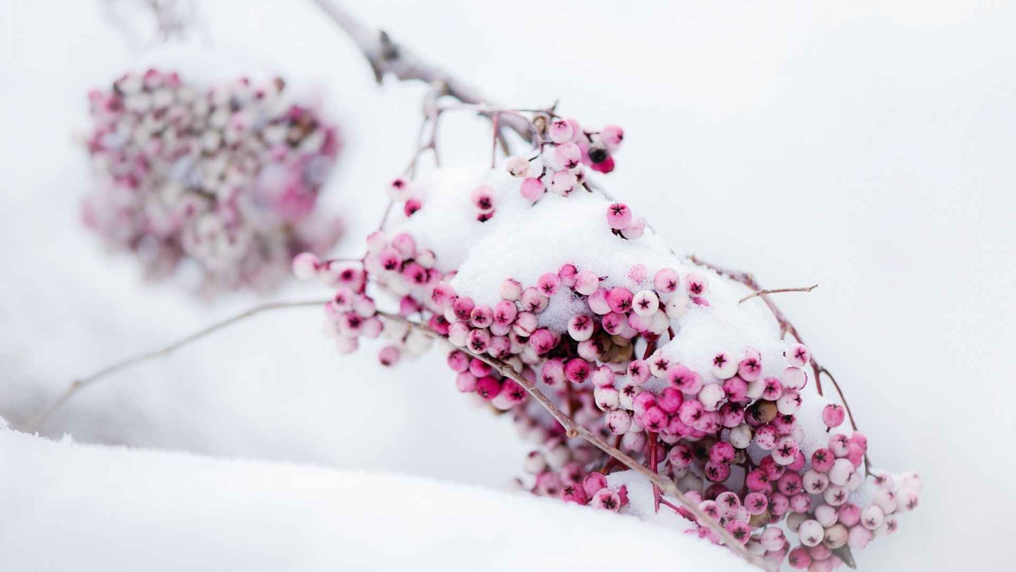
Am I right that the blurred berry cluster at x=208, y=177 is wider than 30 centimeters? No.
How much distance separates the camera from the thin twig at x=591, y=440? 21.4 centimeters.
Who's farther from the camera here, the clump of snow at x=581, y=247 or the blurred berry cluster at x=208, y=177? The blurred berry cluster.
